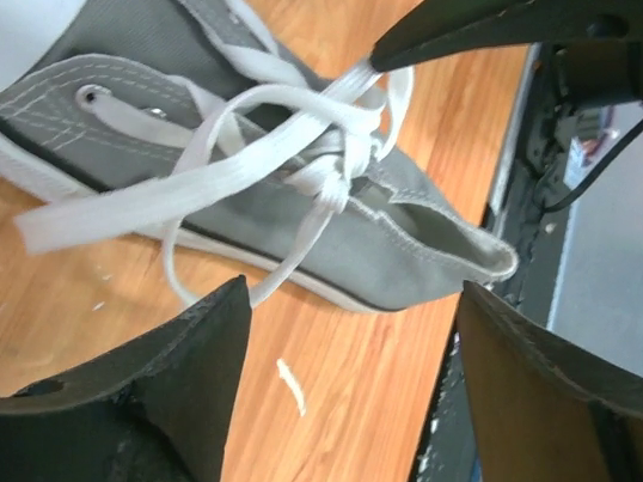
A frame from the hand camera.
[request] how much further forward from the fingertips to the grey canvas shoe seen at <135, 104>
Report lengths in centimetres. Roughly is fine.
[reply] about 4 centimetres
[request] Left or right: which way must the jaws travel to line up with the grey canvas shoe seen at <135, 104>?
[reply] left
